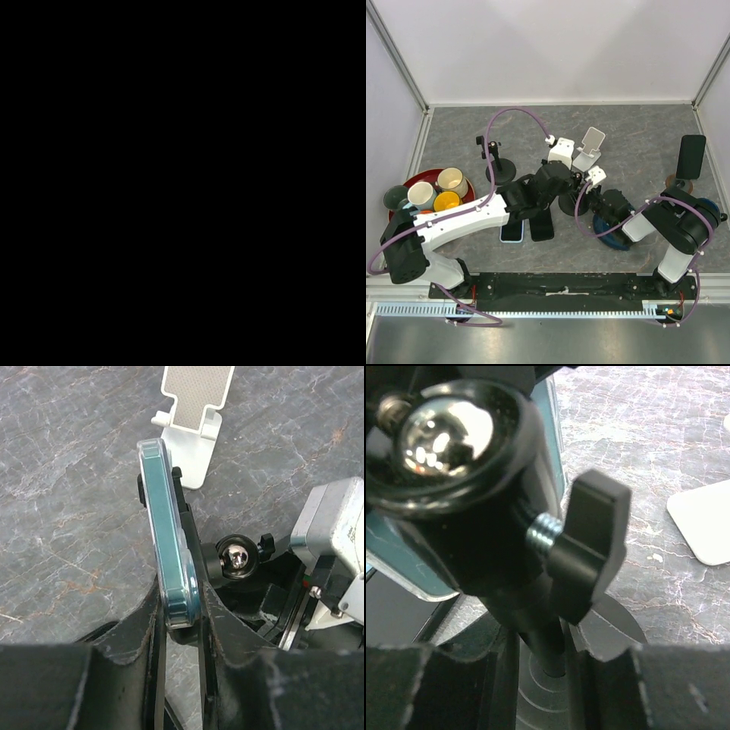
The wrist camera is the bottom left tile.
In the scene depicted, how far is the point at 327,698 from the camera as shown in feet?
0.10

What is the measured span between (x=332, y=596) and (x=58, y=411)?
0.39 meters

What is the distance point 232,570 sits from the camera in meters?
0.21

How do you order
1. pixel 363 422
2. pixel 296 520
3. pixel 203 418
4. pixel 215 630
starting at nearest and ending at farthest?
pixel 215 630
pixel 203 418
pixel 296 520
pixel 363 422

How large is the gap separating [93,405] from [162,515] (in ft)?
1.11

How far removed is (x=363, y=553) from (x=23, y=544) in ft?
1.10

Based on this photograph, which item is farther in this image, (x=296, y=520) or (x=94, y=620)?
(x=296, y=520)

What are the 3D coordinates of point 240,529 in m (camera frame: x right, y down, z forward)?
(0.068, -0.021, 0.366)

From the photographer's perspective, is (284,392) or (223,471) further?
(284,392)

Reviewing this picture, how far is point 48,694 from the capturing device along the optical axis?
31 millimetres

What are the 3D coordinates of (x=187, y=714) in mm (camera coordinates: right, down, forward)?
(5, 167, 314)

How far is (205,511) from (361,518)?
0.792 ft

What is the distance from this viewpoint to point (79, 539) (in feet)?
1.17

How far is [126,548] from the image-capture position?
35.6cm

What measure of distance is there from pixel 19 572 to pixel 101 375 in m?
0.27

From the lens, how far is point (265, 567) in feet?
0.71

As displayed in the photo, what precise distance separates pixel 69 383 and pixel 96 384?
0.115ft

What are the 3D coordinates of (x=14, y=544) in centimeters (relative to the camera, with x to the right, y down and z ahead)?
(-18.6, -0.4, 35.2)

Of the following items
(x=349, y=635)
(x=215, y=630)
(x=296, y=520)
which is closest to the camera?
(x=215, y=630)

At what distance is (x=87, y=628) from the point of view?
33.2cm

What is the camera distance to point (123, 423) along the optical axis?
1.301 ft

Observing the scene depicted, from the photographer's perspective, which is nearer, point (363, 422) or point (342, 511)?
point (342, 511)

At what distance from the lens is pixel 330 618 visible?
6.75 inches
